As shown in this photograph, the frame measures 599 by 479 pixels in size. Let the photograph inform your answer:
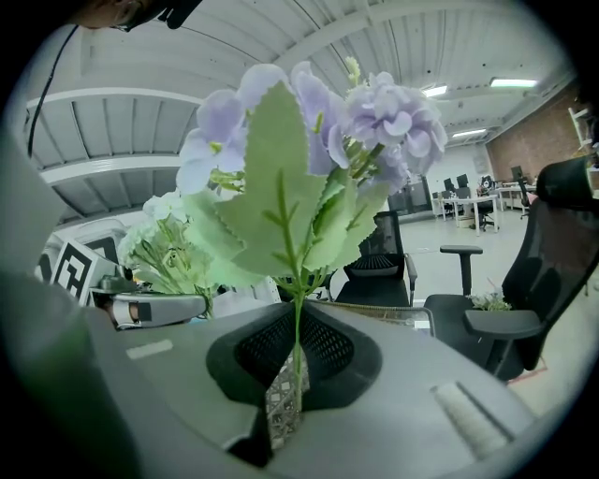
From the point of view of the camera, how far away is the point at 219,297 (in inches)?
40.19

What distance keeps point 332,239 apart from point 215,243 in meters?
0.076

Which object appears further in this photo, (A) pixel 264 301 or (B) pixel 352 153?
(A) pixel 264 301

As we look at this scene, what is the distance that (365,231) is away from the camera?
0.101 metres

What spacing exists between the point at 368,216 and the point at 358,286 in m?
1.090

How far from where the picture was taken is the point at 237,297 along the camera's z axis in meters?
0.970

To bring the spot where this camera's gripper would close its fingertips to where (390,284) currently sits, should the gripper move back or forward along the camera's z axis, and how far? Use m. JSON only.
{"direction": "forward", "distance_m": 0.793}

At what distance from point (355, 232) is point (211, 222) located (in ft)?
0.318

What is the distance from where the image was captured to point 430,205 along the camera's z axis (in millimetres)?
3387

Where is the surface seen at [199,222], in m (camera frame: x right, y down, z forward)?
(-0.065, -0.009, 0.080)

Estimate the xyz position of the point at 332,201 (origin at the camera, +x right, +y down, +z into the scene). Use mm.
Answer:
(20, -22, 87)

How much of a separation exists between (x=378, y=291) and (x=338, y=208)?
3.396 ft

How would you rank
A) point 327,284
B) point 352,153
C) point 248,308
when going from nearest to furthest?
point 352,153
point 248,308
point 327,284

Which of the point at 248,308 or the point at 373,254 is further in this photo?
the point at 373,254

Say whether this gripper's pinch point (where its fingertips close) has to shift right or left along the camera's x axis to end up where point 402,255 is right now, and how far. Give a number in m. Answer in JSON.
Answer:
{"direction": "right", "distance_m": 0.737}

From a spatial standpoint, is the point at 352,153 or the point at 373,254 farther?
the point at 373,254

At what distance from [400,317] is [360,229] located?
517 mm

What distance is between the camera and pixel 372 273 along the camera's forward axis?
104.0 cm

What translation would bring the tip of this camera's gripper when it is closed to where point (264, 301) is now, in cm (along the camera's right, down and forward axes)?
(-22.9, 37.7, 75.3)

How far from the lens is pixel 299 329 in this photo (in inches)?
3.80

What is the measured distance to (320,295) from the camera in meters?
1.295

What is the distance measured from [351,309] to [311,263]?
1.843 ft

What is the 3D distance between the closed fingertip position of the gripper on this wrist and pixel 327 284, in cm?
86.2

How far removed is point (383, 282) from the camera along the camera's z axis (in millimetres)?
968

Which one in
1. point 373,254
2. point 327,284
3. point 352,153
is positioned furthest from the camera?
point 373,254

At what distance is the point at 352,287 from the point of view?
1040 mm

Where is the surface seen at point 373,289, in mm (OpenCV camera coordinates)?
(529, 387, 918)
